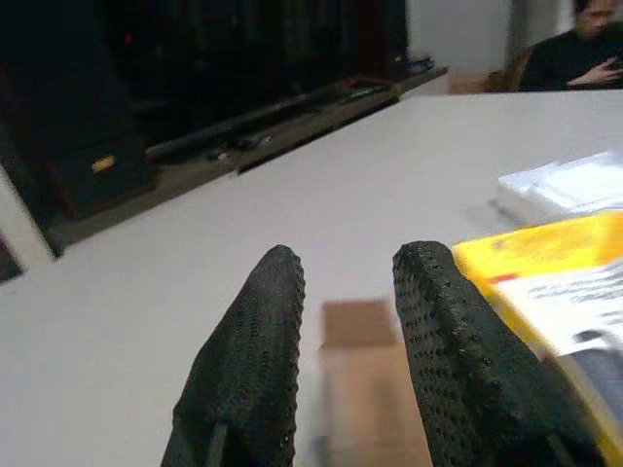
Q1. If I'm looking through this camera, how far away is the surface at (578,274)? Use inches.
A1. Around 8.9 inches.

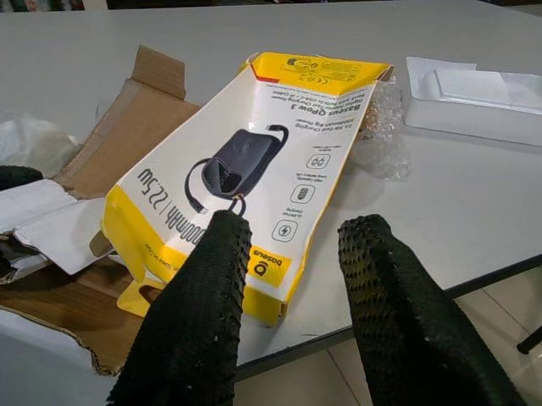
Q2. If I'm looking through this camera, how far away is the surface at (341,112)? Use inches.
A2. Around 8.0 inches.

